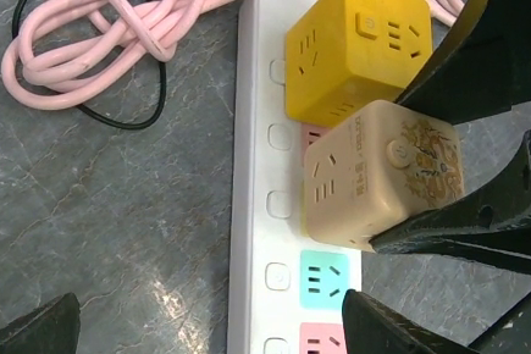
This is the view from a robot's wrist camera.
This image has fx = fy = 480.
If you had to point to where the yellow cube socket adapter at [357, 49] isn't, would you point right or left of centre?
[1] left
[2] right
1

If the camera turned toward the beige cube plug and badly overshot, from which edge of the view would the beige cube plug leave, right or left?
[1] left
[2] right
1

